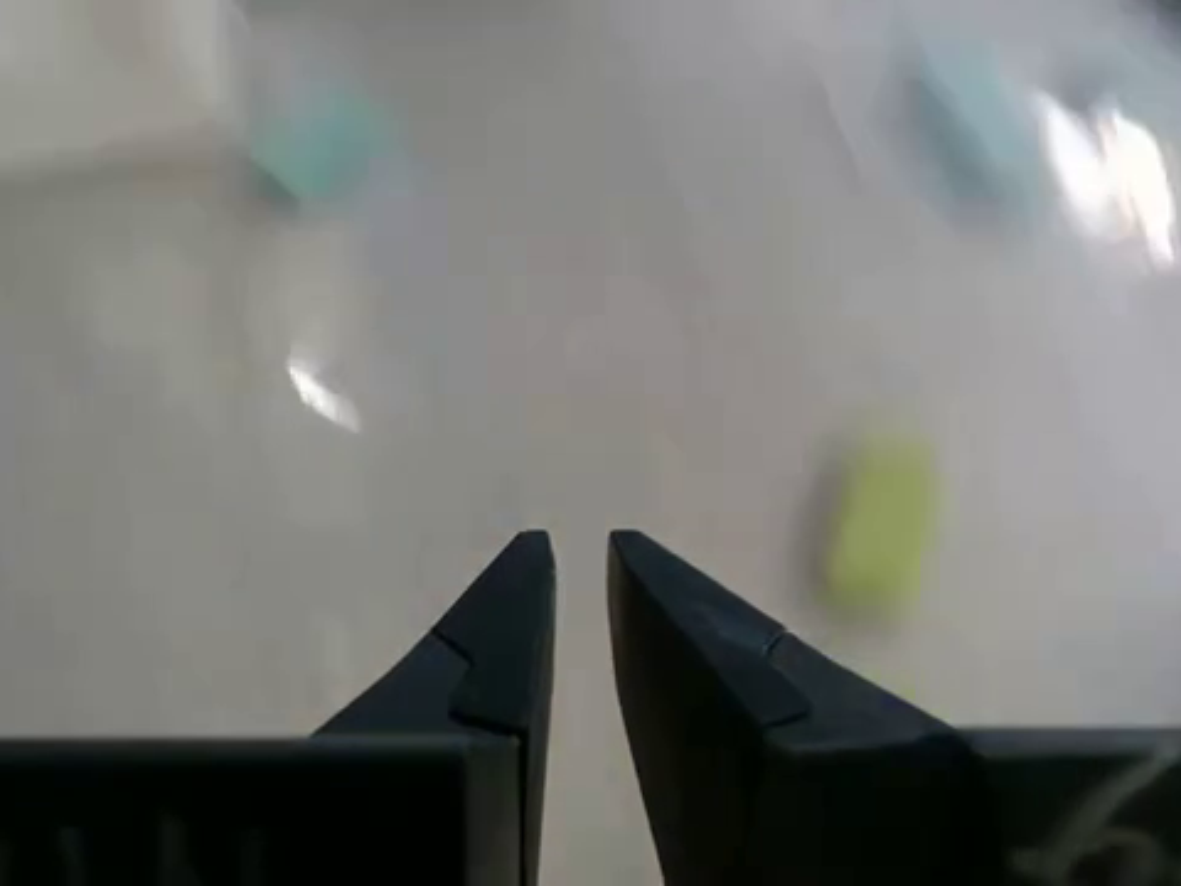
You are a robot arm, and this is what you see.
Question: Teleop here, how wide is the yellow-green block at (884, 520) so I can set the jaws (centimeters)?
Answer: The yellow-green block at (884, 520) is approximately 3.3 cm in width.

